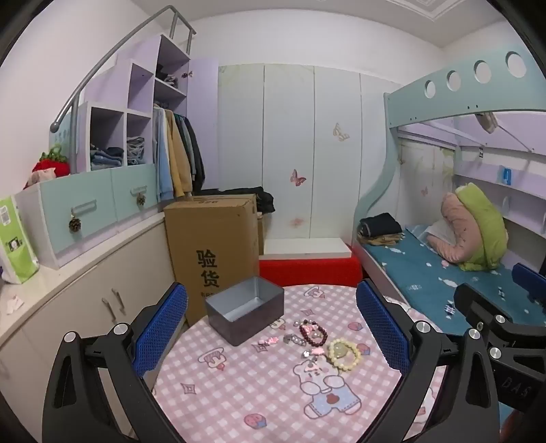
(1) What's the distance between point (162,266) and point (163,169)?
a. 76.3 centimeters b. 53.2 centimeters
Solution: b
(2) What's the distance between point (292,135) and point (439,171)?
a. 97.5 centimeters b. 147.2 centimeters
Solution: b
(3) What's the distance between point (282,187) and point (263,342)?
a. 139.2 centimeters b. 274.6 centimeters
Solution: a
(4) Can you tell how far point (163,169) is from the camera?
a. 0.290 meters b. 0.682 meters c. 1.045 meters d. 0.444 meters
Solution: c
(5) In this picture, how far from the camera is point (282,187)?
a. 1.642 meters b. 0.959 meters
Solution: a
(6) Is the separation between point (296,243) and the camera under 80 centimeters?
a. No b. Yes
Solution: a
